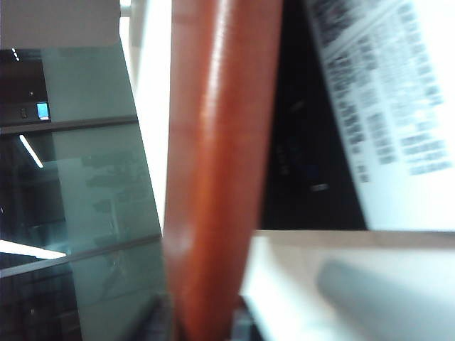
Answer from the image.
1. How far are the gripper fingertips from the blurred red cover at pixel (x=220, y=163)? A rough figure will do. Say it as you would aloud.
Four centimetres
